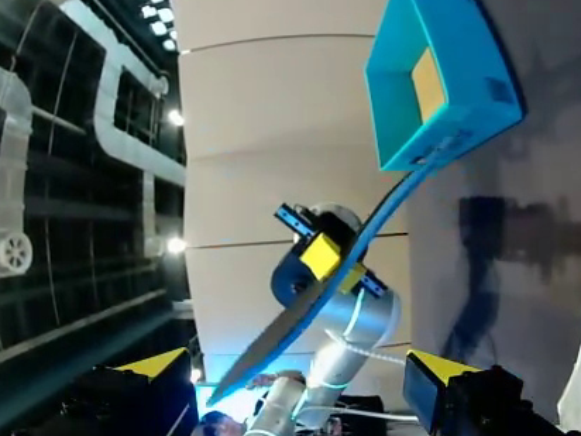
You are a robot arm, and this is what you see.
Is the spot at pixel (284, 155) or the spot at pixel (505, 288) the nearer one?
The spot at pixel (505, 288).
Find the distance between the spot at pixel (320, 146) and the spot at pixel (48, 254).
About 415 cm.
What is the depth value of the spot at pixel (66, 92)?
About 340 cm.
